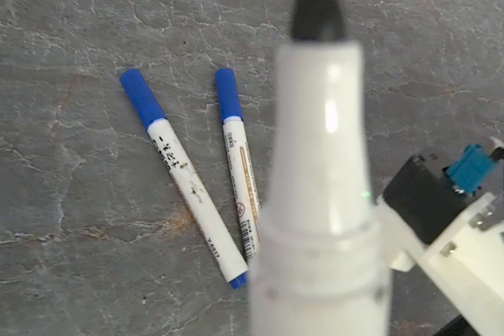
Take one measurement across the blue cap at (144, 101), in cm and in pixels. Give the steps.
True span ≈ 3.4 cm
Opposite edges: (127, 70), (155, 121)
Span in the image = √((155 - 127)² + (121 - 70)²) = 58 px
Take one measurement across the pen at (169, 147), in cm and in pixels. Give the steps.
True span ≈ 13.7 cm
Opposite edges: (128, 70), (243, 285)
Span in the image = √((243 - 128)² + (285 - 70)²) = 244 px
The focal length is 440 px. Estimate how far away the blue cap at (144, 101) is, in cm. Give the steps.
Distance = focal length × true span / span in the image = 440 × 3.4 / 58 = 25.8 cm
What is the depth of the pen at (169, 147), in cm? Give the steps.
Distance = focal length × true span / span in the image = 440 × 13.7 / 244 = 24.7 cm
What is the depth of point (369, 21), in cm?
38.4
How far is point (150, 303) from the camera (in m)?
0.236
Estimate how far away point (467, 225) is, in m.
0.176
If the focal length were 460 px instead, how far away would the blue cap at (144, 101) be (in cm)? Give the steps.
Distance = focal length × true span / span in the image = 460 × 3.4 / 58 = 27.0 cm
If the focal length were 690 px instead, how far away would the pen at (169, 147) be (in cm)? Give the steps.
Distance = focal length × true span / span in the image = 690 × 13.7 / 244 = 38.7 cm
